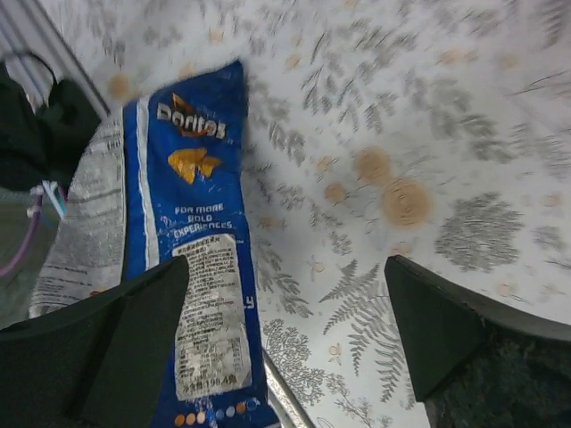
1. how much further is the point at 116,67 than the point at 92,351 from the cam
31.1 centimeters
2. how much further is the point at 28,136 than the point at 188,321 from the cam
6.0 centimeters
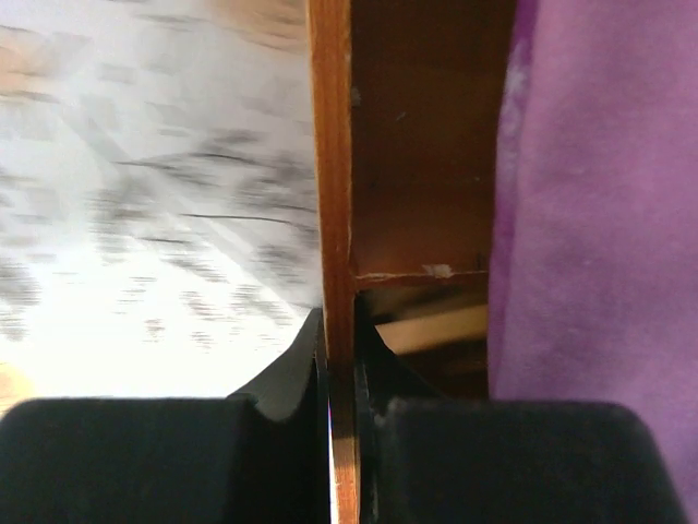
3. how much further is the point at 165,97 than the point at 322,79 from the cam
3.1 centimeters
